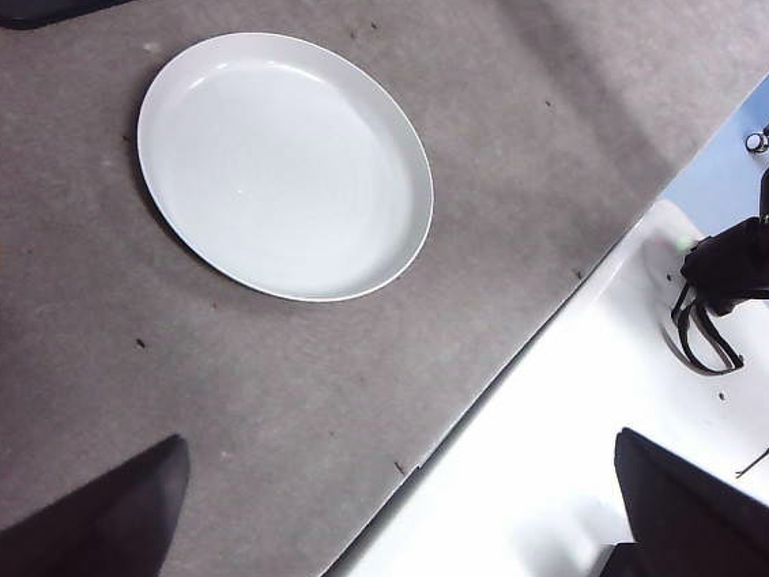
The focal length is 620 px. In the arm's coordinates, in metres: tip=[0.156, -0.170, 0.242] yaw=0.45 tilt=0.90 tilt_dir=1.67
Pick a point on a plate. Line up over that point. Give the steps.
Plate: pixel (285, 162)
Where the gripper would land: (228, 550)
Gap right in the picture ≈ 0.005 m
Gap up in the picture ≈ 0.230 m
Picture right, in the arm's axes = (cos(yaw), sin(yaw)) = (cos(0.45), sin(0.45)) = (0.900, 0.435)
Picture up, in the arm's axes = (-sin(yaw), cos(yaw)) = (-0.435, 0.900)
Move = gap right × picture right + gap up × picture up = 0.005 × (0.900, 0.435) + 0.230 × (-0.435, 0.900) = (-0.096, 0.209) m
Target = tip + move = (0.156, -0.170) + (-0.096, 0.209) = (0.060, 0.039) m
Length of the move = √((-0.096)² + 0.209²) = 0.230 m
Lined up before the move (within 0.02 m)? 0.230 ≥ 0.02, so no
